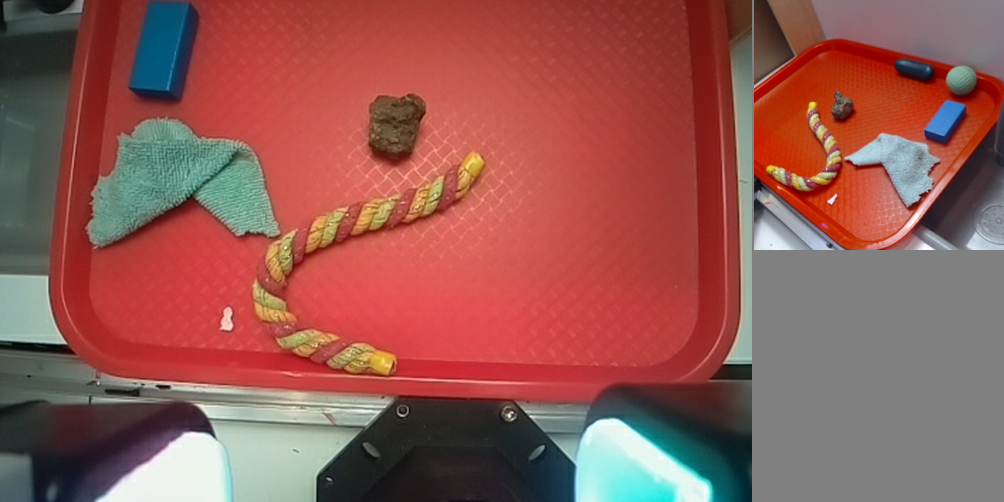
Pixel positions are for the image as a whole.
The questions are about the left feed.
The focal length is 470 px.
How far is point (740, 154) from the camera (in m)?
0.290
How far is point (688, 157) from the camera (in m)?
0.288
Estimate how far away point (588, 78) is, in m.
0.293
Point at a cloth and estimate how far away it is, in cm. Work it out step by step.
Position in the image: (180, 179)
Edges: (96, 184), (263, 174)
Apparent span = √((263 − 96)² + (184 − 174)²) = 167 px
Actual span ≈ 10.8 cm
Depth = focal length × actual span / apparent span = 470 × 10.8 / 167 = 30.4 cm
